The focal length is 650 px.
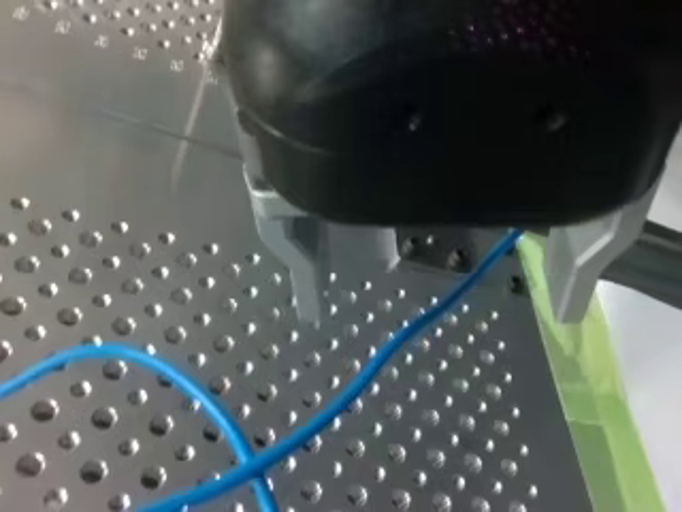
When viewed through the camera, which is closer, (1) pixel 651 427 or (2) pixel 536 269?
(1) pixel 651 427

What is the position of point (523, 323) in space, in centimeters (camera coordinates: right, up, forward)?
(10.5, -3.9, 36.6)

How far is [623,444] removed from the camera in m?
0.338

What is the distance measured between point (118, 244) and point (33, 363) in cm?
6.6

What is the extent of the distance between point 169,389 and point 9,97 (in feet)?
0.539

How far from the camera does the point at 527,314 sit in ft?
1.222

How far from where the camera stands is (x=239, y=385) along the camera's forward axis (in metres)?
0.273

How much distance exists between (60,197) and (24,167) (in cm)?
2.1

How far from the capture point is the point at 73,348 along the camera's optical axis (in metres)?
0.256

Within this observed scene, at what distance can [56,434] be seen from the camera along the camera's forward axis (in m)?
0.235

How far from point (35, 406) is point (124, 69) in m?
0.196

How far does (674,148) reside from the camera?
0.605 m

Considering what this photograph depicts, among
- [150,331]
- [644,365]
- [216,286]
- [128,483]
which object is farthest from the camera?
[644,365]

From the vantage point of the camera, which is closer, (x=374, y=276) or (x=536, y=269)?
(x=374, y=276)

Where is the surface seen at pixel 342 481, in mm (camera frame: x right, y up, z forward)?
(0, -93, 265)

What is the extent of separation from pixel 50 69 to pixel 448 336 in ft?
0.795

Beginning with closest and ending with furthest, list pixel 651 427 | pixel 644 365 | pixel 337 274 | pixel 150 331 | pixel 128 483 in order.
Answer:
pixel 128 483 < pixel 150 331 < pixel 337 274 < pixel 651 427 < pixel 644 365

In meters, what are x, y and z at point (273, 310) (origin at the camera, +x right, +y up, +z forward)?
(-0.031, -0.025, 0.304)

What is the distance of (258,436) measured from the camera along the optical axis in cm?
26.6

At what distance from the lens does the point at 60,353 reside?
25.3cm

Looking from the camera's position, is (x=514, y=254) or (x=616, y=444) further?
(x=514, y=254)

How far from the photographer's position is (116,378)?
25.7cm

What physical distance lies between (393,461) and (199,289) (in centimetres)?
11.5
